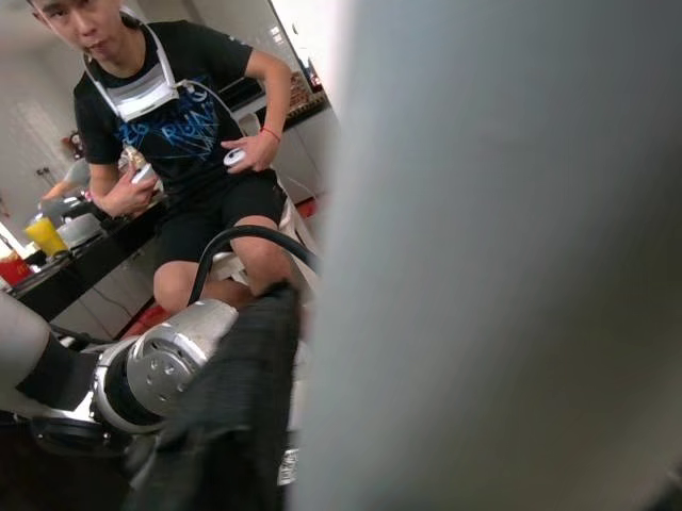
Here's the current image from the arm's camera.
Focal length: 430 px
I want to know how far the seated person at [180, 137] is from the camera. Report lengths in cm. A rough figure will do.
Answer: Approximately 107 cm.
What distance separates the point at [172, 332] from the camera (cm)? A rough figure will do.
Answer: Approximately 27 cm.
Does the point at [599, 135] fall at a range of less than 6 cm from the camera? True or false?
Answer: False.
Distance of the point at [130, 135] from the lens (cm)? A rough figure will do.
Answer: Approximately 106 cm.
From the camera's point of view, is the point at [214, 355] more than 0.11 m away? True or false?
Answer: False.
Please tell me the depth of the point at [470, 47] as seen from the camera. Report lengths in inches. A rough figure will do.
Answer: Approximately 3 in.
